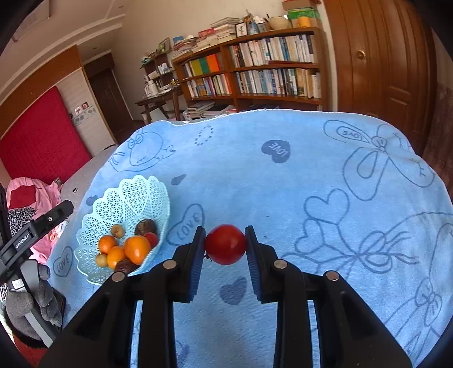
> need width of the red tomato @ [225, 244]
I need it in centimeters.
3 centimeters, roughly.
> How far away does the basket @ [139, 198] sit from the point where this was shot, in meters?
Around 0.32 meters.
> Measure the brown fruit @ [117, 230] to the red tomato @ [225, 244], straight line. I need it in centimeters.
Roughly 27 centimeters in a straight line.
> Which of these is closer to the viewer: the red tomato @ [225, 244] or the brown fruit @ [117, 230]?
It looks like the red tomato is nearer.
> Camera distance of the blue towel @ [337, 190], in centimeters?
24 centimeters, roughly.
